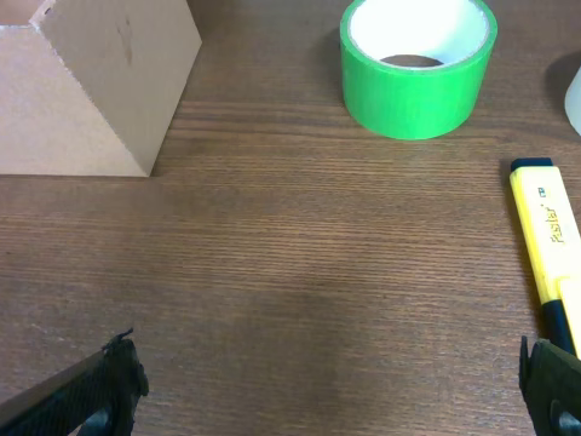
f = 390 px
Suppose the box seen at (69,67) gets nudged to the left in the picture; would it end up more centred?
no

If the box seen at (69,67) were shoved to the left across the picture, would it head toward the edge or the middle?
the edge

